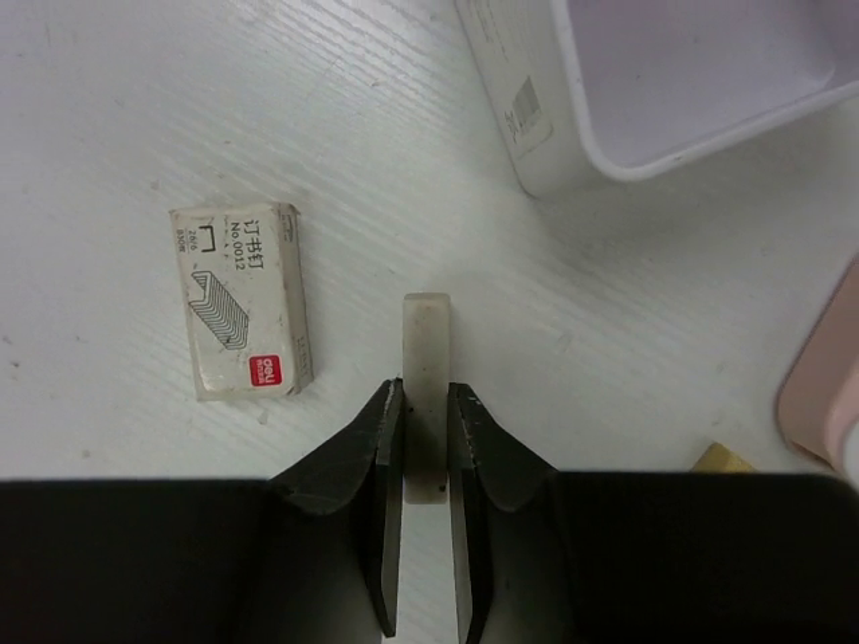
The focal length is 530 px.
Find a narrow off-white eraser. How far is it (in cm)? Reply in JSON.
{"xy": [424, 309], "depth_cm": 13.4}
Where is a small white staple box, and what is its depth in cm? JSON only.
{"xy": [239, 267], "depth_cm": 14.2}
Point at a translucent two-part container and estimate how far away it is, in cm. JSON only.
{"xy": [624, 87], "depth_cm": 14.4}
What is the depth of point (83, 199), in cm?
15.5
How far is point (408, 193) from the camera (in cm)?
15.2
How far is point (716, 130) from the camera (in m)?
0.14
